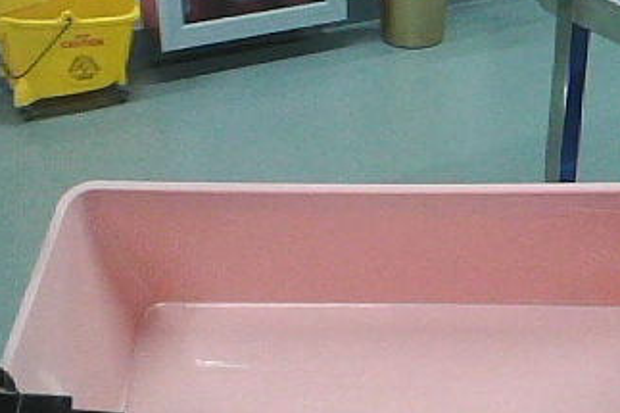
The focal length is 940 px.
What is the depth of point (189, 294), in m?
0.472
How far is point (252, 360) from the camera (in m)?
0.459
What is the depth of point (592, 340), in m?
0.462
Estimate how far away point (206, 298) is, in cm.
47.3
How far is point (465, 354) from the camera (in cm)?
46.0
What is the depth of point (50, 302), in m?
0.386
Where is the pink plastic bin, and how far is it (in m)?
(331, 398), 0.448 m
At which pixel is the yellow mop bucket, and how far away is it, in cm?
(60, 48), 305.4 cm
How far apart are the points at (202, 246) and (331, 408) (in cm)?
9.7
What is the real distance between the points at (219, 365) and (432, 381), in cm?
10.4
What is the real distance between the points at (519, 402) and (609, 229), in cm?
9.5
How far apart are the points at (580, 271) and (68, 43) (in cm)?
291.7
